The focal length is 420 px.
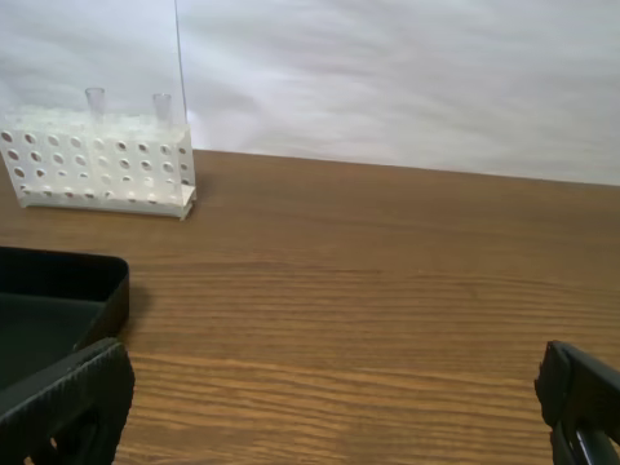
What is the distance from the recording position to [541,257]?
0.44m

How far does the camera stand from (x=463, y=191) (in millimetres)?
564

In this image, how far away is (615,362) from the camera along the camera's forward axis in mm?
319

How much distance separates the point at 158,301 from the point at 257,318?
84mm

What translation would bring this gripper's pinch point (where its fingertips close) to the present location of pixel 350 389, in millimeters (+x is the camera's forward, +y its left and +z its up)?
(193, -22, -79)

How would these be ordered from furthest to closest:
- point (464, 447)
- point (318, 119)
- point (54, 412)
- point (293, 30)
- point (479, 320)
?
1. point (318, 119)
2. point (293, 30)
3. point (479, 320)
4. point (464, 447)
5. point (54, 412)

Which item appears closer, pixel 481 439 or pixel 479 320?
pixel 481 439

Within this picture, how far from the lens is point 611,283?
407mm

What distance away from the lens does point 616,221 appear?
0.52 meters

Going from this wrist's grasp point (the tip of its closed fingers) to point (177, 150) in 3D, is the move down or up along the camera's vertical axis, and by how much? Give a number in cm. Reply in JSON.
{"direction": "up", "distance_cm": 11.2}

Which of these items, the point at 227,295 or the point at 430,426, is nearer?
the point at 430,426

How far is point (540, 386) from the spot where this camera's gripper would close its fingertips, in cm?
4.5

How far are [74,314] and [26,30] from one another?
0.43 meters

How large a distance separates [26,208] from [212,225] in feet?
0.66

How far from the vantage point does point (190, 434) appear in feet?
0.84

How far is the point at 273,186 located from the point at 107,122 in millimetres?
195

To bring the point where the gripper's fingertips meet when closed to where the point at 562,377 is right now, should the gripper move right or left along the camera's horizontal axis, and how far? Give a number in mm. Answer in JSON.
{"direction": "right", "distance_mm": 43}

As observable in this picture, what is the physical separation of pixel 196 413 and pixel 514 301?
28.6 centimetres

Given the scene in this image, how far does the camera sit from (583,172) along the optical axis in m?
0.60

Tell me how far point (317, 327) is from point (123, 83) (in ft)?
1.49

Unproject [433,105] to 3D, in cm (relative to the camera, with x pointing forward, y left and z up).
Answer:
(57.1, -17.0, 17.5)

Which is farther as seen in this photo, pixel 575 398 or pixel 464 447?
pixel 464 447

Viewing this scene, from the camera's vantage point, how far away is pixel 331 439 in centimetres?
25.8

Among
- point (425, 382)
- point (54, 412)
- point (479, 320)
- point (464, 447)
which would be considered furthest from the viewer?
point (479, 320)

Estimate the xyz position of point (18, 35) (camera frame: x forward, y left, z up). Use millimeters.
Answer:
(565, 373, 253)

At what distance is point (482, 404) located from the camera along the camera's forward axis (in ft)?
0.93

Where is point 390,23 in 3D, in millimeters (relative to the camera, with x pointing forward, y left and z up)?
(523, -102, 261)
